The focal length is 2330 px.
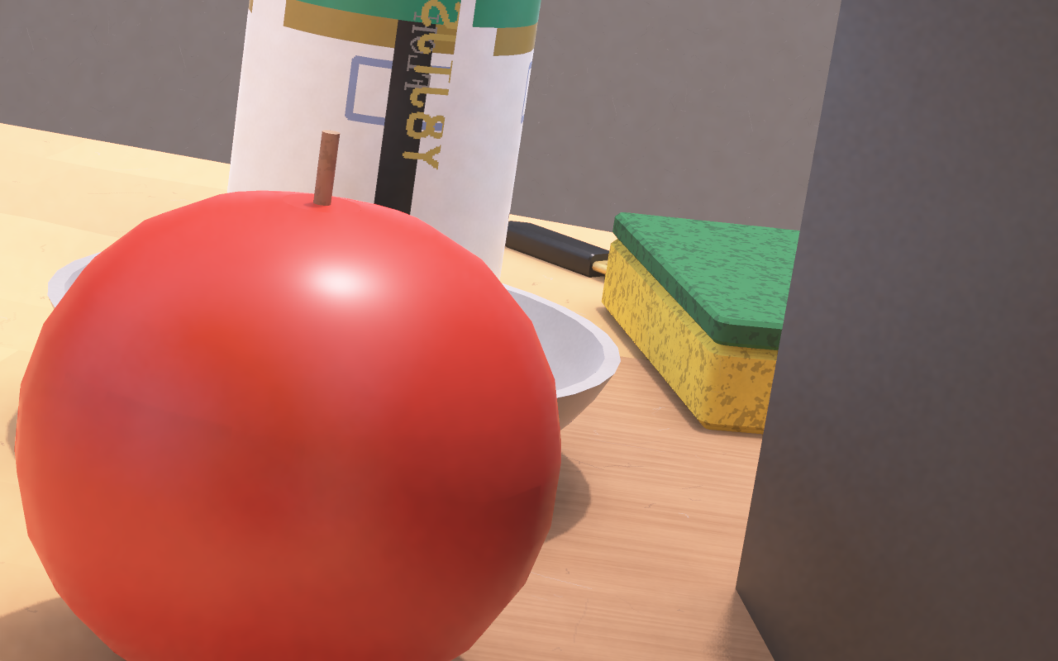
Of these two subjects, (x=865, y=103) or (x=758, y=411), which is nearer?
(x=865, y=103)

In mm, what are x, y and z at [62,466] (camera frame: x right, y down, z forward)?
(-62, 18, 307)

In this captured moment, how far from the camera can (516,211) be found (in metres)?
2.869

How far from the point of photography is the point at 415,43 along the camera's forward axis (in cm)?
52.1

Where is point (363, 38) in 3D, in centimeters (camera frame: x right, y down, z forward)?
(-3.7, -6.5, 52.0)

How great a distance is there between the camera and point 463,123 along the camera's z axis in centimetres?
53.1

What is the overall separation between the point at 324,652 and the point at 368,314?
0.045 metres

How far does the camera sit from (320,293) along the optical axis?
0.303 meters

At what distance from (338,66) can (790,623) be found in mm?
204

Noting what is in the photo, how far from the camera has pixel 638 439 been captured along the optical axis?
0.484 m

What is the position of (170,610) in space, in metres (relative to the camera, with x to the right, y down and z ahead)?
(-0.047, 0.036, 0.303)

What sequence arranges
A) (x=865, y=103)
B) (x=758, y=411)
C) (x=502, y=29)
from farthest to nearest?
(x=502, y=29) → (x=758, y=411) → (x=865, y=103)

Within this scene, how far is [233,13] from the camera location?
2.736 meters

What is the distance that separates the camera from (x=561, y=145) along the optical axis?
9.372 ft

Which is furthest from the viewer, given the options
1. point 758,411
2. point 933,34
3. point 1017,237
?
point 758,411

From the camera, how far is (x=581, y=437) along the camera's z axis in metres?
0.479

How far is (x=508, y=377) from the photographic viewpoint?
0.314 metres

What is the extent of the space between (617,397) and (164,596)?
8.69 inches

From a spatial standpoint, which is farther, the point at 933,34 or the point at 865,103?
the point at 865,103

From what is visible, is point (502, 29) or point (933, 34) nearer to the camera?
point (933, 34)

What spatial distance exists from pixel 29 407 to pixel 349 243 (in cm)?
4.9

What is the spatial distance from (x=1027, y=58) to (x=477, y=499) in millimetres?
91

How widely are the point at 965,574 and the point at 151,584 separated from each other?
10.5 centimetres
